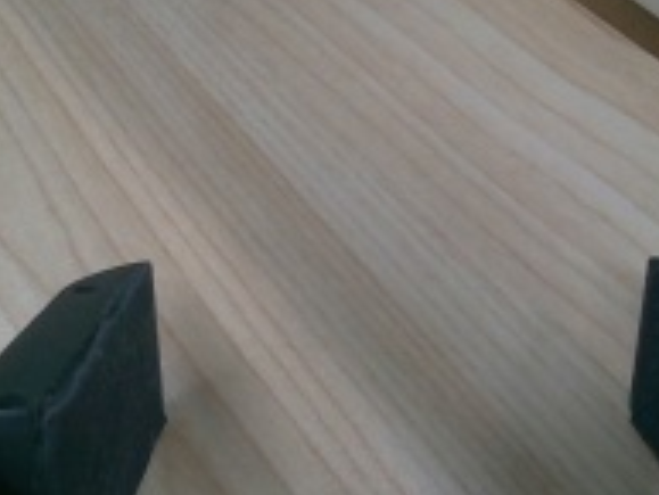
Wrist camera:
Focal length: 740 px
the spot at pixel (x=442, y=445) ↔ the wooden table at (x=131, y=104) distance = 8 cm
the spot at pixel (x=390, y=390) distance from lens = 11 cm
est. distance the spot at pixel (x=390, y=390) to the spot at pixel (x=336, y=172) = 4 cm
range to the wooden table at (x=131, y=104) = 13 cm
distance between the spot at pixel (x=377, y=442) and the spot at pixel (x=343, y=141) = 5 cm
